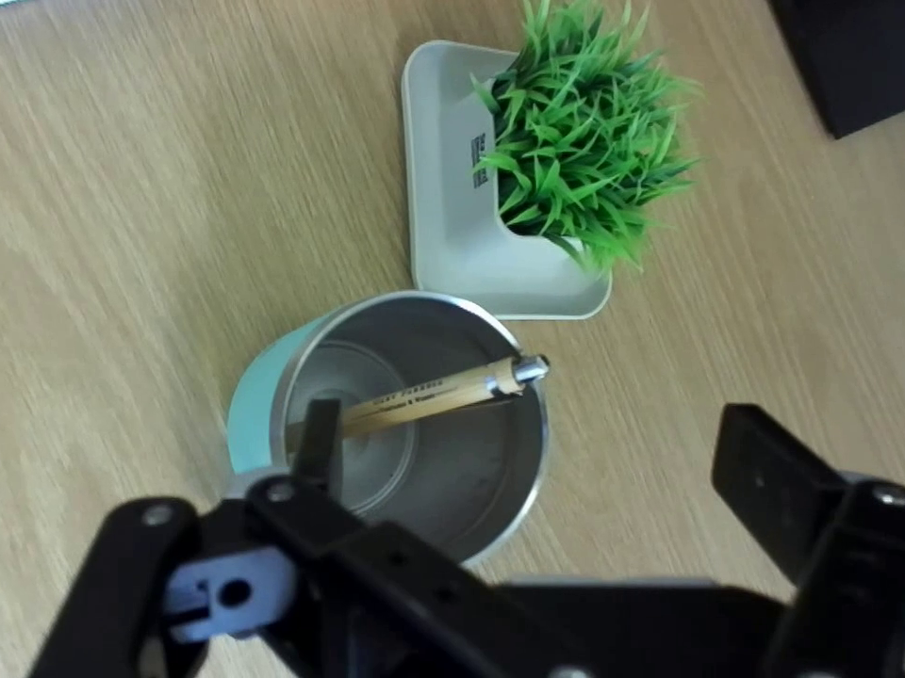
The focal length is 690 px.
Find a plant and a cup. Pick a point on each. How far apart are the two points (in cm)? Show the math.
Plant: pixel (586, 161), depth ≈ 27.7 cm
Cup: pixel (444, 472), depth ≈ 26.9 cm
Gap in the image plane ≈ 13.6 cm
Depth gap = 27.7 - 26.9 = 0.8 cm
Straight-line distance = √(gap in the image plane² + depth gap²) = √(13.6² + 0.8²) = 13.6 cm
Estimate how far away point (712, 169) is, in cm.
40.7
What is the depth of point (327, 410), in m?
0.148
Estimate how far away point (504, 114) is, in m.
0.286
